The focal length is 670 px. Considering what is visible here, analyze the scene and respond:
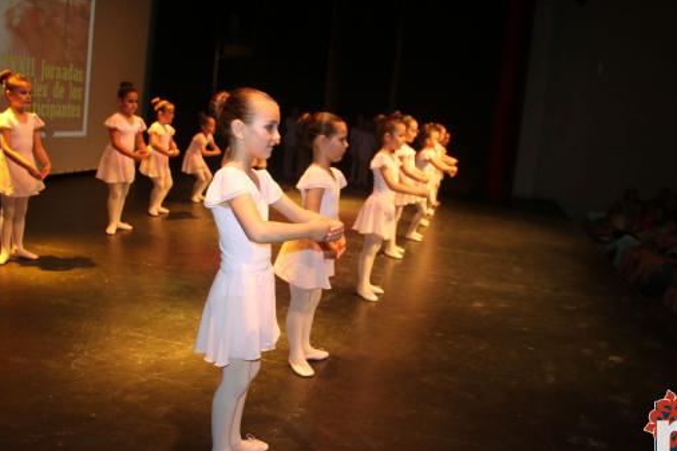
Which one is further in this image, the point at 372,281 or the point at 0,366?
the point at 372,281

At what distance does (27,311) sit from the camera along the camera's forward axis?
385cm

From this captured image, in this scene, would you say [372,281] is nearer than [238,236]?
No

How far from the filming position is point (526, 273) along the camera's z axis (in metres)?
6.13

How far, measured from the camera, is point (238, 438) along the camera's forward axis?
247 cm

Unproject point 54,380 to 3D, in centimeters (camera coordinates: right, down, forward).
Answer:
(-125, 68, 298)

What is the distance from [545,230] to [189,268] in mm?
5474

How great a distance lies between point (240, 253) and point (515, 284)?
395 cm

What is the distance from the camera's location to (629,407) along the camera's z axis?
329 centimetres

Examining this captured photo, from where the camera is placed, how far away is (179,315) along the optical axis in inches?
159

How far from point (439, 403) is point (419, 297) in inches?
73.4

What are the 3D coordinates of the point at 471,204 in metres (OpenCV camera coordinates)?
(2.28, -0.37, 11.54)

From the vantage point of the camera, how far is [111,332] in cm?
365

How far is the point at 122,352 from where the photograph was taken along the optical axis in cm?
339

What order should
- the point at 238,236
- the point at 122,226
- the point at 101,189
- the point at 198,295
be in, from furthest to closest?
the point at 101,189 → the point at 122,226 → the point at 198,295 → the point at 238,236

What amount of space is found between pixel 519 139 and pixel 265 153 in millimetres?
12099

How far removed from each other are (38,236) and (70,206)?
5.29 ft

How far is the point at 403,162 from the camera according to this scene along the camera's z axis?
228 inches

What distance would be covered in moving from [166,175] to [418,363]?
172 inches

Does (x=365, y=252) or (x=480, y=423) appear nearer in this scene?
(x=480, y=423)

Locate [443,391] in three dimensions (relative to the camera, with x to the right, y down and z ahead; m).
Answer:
(0.51, 0.80, 3.27)

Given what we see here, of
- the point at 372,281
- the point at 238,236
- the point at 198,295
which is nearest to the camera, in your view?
the point at 238,236

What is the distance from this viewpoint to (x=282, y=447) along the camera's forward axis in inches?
102
